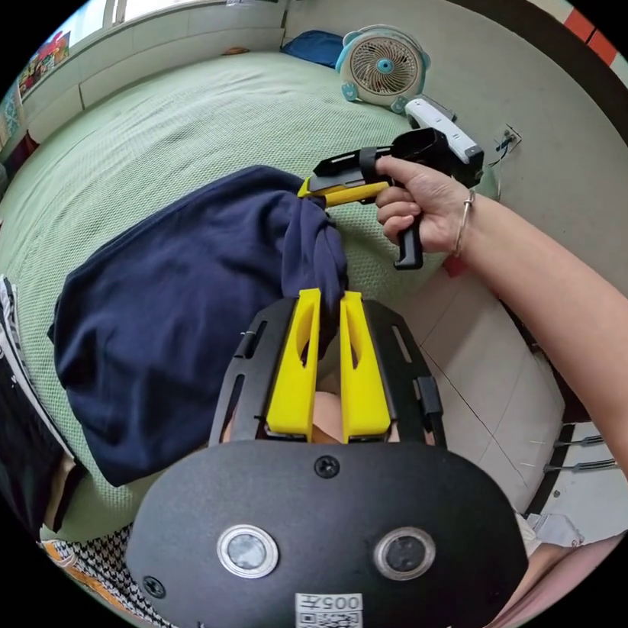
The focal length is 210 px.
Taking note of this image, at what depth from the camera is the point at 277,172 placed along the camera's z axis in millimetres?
332

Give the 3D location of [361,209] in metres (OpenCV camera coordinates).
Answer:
(0.088, -0.199, 0.371)

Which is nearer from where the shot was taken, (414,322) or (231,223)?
(231,223)

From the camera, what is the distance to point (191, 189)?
0.332 m

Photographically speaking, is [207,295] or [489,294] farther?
[489,294]

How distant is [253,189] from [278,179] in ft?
0.154

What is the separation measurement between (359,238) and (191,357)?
0.320 meters

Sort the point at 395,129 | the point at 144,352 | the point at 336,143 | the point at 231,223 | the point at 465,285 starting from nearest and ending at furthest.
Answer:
the point at 144,352 < the point at 231,223 < the point at 336,143 < the point at 395,129 < the point at 465,285

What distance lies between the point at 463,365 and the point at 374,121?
3.998 feet

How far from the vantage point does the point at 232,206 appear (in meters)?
0.326

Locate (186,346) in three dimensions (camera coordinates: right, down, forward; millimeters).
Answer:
(-175, 45, 265)

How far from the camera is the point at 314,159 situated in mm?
392

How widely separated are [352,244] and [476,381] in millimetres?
1185

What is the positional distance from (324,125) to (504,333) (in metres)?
1.591

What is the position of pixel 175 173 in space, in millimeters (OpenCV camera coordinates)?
(-300, -287, 338)

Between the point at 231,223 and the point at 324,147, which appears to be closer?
the point at 231,223

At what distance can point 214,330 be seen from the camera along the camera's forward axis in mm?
276

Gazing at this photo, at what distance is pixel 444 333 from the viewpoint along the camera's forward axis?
1.018m

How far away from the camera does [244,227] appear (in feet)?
1.003

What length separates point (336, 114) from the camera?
48.1 cm

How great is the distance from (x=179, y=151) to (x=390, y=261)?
21.37 inches

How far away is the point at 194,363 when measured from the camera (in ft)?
0.863

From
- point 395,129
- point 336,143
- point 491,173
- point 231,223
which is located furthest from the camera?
point 491,173
